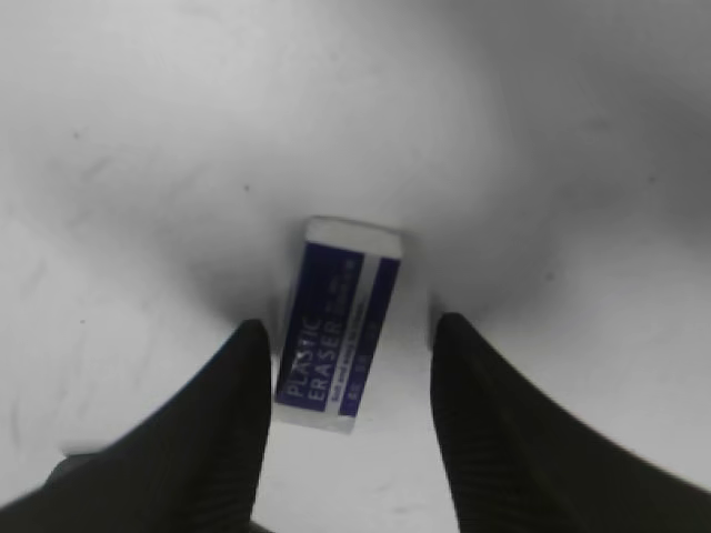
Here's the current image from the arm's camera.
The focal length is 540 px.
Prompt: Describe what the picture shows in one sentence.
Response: A small plastic eraser in a dark blue and white sleeve lies on a pale surface between two dark gripper fingers.

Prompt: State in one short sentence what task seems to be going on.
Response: The gripper seems to be about to pick up an eraser.

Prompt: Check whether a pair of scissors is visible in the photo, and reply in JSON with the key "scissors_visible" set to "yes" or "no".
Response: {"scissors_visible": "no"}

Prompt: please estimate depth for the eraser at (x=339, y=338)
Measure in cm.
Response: Close to 11.2 centimeters.

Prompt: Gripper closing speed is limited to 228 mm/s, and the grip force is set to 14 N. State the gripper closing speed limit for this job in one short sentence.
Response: The gripper closing speed limit is 228 mm/s.

